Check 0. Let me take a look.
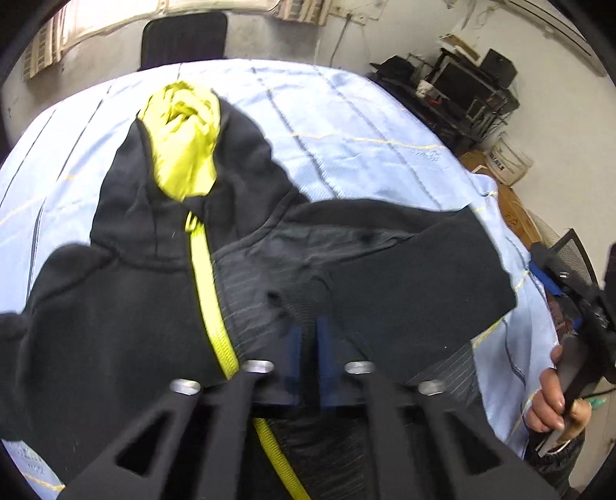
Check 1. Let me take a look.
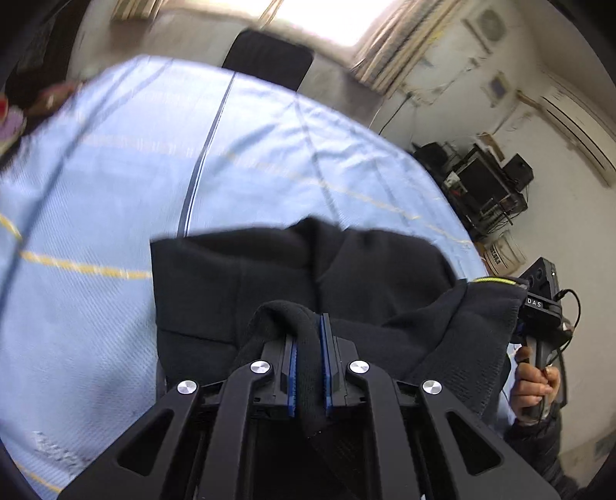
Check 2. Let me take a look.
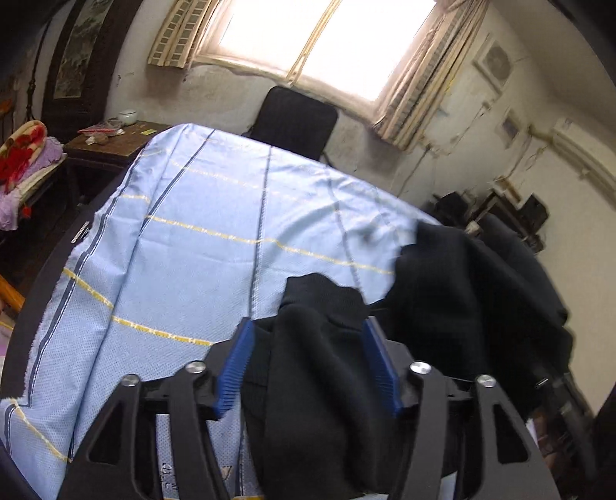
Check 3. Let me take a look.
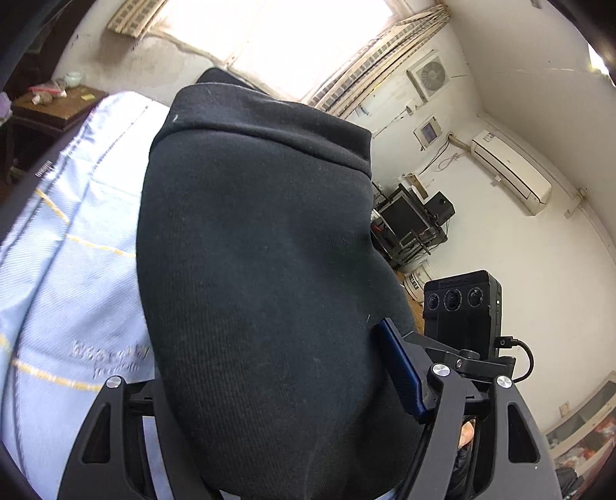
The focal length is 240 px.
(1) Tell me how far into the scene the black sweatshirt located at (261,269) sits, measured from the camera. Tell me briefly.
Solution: Depth: 3.4 inches.
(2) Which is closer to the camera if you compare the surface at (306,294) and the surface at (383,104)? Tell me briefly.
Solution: The surface at (306,294) is the nearer one.
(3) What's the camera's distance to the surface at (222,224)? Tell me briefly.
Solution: The depth is 3.3 inches.
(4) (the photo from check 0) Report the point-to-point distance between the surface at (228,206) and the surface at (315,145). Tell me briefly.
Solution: It's about 6.1 inches.
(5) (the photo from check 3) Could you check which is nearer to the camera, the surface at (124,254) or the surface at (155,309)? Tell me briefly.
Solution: Closer: the surface at (155,309)
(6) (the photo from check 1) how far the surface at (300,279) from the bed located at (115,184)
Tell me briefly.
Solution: Close to 6.9 inches.
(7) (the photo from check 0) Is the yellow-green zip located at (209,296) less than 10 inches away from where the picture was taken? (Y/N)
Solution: Y.
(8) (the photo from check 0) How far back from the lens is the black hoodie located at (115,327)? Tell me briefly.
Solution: Estimated at 4.2 inches.
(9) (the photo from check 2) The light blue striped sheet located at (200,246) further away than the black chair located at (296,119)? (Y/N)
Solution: N.
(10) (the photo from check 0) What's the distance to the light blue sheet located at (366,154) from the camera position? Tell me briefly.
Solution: Around 11.0 inches.
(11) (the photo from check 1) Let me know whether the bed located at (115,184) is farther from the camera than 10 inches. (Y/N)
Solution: N.
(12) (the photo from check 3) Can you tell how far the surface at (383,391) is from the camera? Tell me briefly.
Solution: About 3.7 inches.
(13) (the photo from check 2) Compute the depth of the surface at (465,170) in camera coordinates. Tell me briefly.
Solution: Its depth is about 54.7 inches.
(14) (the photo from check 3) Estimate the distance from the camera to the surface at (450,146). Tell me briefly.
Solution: 68.8 inches.
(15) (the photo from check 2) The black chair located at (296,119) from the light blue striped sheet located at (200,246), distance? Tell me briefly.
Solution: I'd say 43.9 inches.
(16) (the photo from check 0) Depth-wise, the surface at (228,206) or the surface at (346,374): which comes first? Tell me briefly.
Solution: It looks like the surface at (346,374) is nearer.
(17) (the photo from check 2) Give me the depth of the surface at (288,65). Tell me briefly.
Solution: 36.0 inches.
